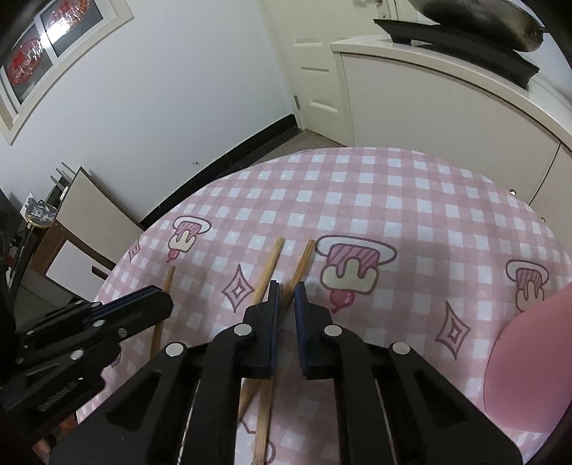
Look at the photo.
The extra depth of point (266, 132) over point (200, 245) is 127.7 cm.
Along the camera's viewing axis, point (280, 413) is 9.5 cm out.
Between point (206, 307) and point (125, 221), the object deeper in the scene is point (125, 221).
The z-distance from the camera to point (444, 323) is 9.4 cm.
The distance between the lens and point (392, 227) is 13.8 cm.
